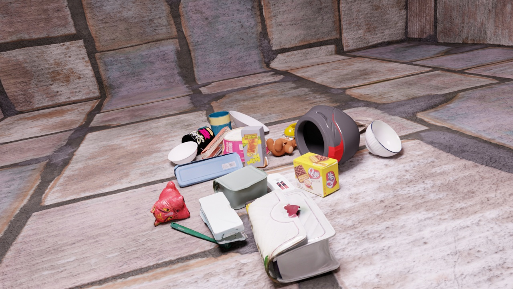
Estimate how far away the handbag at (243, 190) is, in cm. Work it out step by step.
Edge pixels: (215, 192), (265, 172)
Real size: about 14.4 cm
Size in pixels = sqrt((265 - 215)^2 + (192 - 172)^2) = 54 px
Focal length: about 370 px
Depth = focal length * real size / size in pixels = 370 * 14.4 / 54 = 98.7 cm
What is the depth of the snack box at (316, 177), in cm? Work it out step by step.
Edge pixels: (294, 174), (338, 174)
Real size: about 11.5 cm
Size in pixels = 338 - 294 = 44 px
Depth = focal length * real size / size in pixels = 370 * 11.5 / 44 = 96.7 cm
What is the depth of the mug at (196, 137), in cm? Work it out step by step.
Edge pixels: (214, 134), (197, 154)
Real size: about 9.7 cm
Size in pixels = sqrt((214 - 197)^2 + (154 - 134)^2) = 26 px
Depth = focal length * real size / size in pixels = 370 * 9.7 / 26 = 138.0 cm
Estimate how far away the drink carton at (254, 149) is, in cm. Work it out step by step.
Edge pixels: (252, 126), (257, 167)
Real size: about 13.2 cm
Size in pixels = sqrt((257 - 252)^2 + (167 - 126)^2) = 41 px
Depth = focal length * real size / size in pixels = 370 * 13.2 / 41 = 119.1 cm
